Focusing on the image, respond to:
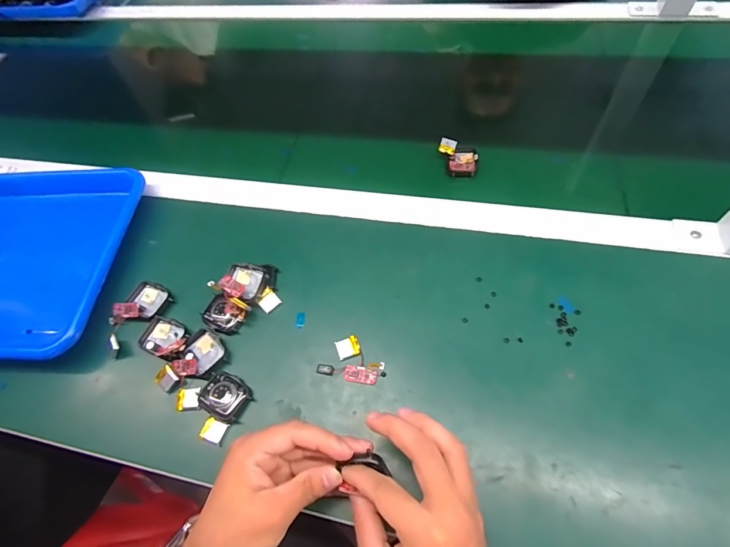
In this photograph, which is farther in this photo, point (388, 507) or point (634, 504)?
point (634, 504)

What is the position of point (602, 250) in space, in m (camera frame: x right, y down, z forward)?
(0.247, -0.023, 0.414)

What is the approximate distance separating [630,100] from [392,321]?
64.9 centimetres

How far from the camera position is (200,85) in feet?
4.265

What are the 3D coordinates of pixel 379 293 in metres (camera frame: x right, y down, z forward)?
(0.015, 0.020, 0.410)

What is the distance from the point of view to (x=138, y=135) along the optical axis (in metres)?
0.707

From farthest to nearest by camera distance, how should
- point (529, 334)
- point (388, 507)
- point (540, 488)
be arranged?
point (529, 334) > point (540, 488) > point (388, 507)

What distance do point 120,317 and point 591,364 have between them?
0.465m

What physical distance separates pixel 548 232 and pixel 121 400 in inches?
18.54

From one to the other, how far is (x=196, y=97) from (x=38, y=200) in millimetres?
956

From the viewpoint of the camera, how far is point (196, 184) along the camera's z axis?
1.699 feet

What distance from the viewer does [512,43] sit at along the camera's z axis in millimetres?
781

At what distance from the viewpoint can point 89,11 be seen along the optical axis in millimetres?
774

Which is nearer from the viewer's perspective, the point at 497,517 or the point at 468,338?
the point at 497,517

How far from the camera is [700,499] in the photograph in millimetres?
294

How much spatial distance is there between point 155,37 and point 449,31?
2.873 feet

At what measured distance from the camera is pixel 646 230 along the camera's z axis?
0.417 m

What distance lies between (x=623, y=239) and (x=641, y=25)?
0.466 meters

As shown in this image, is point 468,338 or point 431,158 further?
point 431,158

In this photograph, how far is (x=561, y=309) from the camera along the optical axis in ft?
1.258

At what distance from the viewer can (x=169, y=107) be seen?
1.326 metres

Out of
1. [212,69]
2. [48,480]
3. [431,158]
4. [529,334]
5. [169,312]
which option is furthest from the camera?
[212,69]

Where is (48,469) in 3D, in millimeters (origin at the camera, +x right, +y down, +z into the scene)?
(-456, 282, 573)
